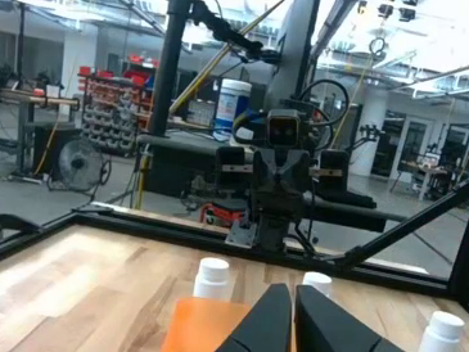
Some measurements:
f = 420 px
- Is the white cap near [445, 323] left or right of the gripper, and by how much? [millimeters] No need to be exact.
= 210 right
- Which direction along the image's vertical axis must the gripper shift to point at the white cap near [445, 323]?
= down
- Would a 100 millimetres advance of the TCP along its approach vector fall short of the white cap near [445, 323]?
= yes
